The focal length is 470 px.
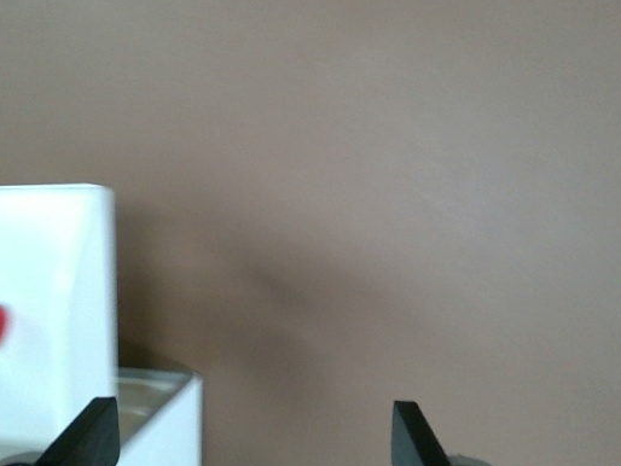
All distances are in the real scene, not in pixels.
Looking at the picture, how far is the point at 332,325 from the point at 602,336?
0.788ft

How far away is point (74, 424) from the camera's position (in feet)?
0.412

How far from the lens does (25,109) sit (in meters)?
0.483

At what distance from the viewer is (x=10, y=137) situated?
48.8cm

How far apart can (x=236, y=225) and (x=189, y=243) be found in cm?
5.3

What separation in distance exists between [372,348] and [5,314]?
31.5cm

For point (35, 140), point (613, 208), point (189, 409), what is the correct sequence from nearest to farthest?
point (613, 208)
point (189, 409)
point (35, 140)

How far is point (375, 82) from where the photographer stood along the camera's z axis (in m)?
0.433

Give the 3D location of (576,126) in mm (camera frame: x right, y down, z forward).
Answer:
(229, -92, 412)

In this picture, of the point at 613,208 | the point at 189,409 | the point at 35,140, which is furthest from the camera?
the point at 35,140

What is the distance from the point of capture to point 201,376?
0.477m

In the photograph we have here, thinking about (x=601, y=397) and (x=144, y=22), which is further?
(x=144, y=22)

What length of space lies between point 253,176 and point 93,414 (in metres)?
0.341

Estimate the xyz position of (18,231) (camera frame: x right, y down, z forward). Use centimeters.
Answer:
(-21.7, -0.1, 33.6)

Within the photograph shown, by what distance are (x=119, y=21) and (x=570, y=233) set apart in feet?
1.557

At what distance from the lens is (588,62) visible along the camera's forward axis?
16.03 inches

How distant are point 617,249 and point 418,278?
171 millimetres

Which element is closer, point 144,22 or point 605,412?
point 605,412

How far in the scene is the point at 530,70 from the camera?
414mm

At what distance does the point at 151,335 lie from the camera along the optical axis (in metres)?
0.482

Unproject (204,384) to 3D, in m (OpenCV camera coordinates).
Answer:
(-0.110, 0.158, 0.478)

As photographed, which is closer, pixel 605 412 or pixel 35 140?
pixel 605 412

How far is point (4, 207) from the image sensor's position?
0.337 meters
